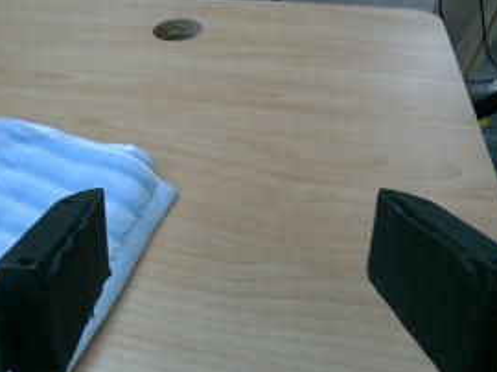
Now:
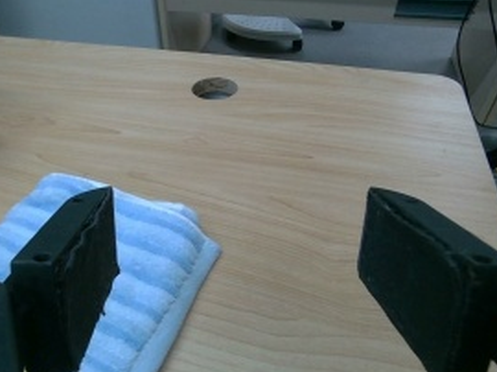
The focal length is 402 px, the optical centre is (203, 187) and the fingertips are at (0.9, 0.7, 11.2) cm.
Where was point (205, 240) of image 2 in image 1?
[159, 183]
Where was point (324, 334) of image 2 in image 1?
[289, 277]
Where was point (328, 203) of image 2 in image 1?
[297, 141]
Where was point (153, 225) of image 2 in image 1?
[100, 168]
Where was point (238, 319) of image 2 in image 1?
[194, 265]
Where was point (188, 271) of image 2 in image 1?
[138, 216]
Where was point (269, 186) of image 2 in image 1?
[233, 127]
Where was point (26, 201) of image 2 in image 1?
out of view
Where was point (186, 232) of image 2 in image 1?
[137, 174]
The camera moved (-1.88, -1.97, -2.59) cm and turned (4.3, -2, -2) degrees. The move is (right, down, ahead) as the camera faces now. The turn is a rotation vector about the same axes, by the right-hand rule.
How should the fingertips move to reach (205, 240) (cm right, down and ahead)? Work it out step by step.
Same point in image 1: (159, 183)
Lens distortion: small
Without the rotation = (159, 183) rotated by (-4.3, 2, 2) degrees = (173, 212)
Disparity in x = 173 - 205 = -32 px
Pixels from centre = 173 - 203 = -30 px
Depth = (focal length * move right - pixels from centre * move ahead) / disparity = (402 * (-1.88) - (-30) * (-2.59)) / (-32) = (-755.76 - 77.7) / (-32) = -833.46 / (-32) = 26.0 cm
Right of the camera = (x - centre x) * depth / focal length = (205 - 203) * 26.0 / 402 = 0.1 cm
Down from the camera = (y - centre y) * depth / focal length = (240 - 187) * 26.0 / 402 = 3.4 cm
Offset = (right, down, depth) - fingertips = (0.1, 3.4, 26.0) - (0.9, 0.7, 11.2) = (-0.8, 2.7, 14.8) cm
Between the fingers? no
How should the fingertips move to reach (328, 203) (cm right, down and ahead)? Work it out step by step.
Same point in image 1: (297, 141)
Lens distortion: small
Without the rotation = (297, 141) rotated by (-4.3, 2, 2) degrees = (312, 175)
Disparity in y = 175 - 203 = -28 px
Pixels from centre = 175 - 187 = -12 px
Depth = (focal length * move down - pixels from centre * move ahead) / disparity = (402 * (-1.97) - (-12) * (-2.59)) / (-28) = (-791.94 - 31.08) / (-28) = -823.02 / (-28) = 29.4 cm
Right of the camera = (x - centre x) * depth / focal length = (328 - 203) * 29.4 / 402 = 9.1 cm
Down from the camera = (y - centre y) * depth / focal length = (203 - 187) * 29.4 / 402 = 1.2 cm
Offset = (right, down, depth) - fingertips = (9.1, 1.2, 29.4) - (0.9, 0.7, 11.2) = (8.2, 0.5, 18.2) cm
Between the fingers? no
